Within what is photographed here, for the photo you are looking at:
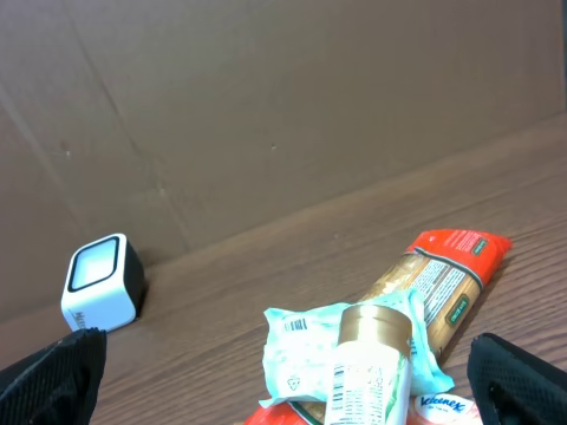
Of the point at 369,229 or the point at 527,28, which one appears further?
the point at 527,28

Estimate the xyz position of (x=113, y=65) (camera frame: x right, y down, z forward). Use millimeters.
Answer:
(-240, -209, 541)

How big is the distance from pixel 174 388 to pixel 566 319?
34.8 cm

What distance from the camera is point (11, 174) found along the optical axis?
59.3cm

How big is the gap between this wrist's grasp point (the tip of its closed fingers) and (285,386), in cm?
19.3

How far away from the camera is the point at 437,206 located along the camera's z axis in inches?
19.76

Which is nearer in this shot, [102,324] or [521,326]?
[521,326]

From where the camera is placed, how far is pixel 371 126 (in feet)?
1.98

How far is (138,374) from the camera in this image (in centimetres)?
41.5

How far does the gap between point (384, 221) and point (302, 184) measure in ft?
0.55

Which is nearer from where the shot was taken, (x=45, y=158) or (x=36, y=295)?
(x=45, y=158)

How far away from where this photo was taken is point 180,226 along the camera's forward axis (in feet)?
2.12

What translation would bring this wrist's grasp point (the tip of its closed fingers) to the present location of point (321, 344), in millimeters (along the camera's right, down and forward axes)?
(27, 62, 185)

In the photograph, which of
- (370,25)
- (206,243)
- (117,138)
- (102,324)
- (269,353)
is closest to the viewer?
(269,353)

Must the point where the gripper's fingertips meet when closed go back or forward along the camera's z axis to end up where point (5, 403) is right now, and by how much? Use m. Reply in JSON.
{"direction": "back", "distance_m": 0.031}

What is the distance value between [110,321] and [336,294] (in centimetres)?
30.8

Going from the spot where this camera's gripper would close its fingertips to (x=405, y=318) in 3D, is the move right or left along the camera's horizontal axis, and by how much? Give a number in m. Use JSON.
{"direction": "right", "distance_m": 0.078}

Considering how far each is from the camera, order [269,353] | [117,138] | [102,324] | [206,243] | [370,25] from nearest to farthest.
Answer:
1. [269,353]
2. [102,324]
3. [370,25]
4. [117,138]
5. [206,243]

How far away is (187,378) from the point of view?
15.11 inches

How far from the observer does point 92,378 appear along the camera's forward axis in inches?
3.59

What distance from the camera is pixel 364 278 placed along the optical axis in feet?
1.39

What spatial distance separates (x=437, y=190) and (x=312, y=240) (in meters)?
0.19

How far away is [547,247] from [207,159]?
1.510 ft

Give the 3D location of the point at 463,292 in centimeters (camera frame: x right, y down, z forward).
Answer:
(15.1, 6.7, 31.9)

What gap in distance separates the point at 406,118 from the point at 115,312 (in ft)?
1.68

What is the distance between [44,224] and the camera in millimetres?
631

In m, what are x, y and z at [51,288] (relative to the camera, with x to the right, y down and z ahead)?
(-0.411, 0.135, 0.679)
